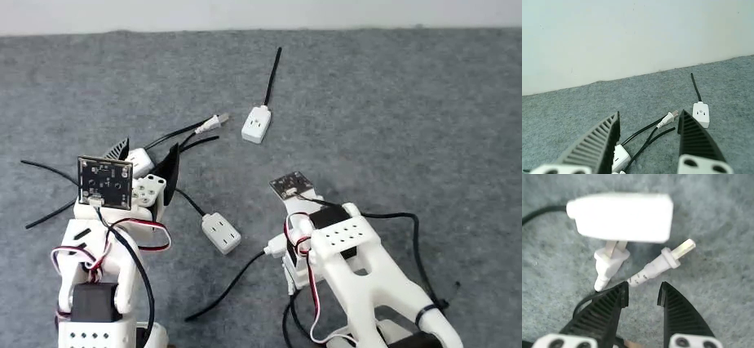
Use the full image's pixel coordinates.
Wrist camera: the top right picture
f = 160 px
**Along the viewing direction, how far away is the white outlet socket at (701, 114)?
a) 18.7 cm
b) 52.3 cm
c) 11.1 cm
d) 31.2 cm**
d

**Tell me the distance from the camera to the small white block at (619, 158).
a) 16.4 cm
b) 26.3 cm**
b

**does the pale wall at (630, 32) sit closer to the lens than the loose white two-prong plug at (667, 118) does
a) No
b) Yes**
a

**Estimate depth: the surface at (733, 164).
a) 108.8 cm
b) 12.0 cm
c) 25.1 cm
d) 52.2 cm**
c

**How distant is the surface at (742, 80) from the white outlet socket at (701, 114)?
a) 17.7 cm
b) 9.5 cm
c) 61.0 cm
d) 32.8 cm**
a

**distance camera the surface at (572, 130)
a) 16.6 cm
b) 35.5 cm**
b

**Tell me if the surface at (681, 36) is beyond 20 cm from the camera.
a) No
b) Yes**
b

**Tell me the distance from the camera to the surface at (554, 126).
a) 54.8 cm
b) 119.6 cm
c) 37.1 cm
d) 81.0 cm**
c

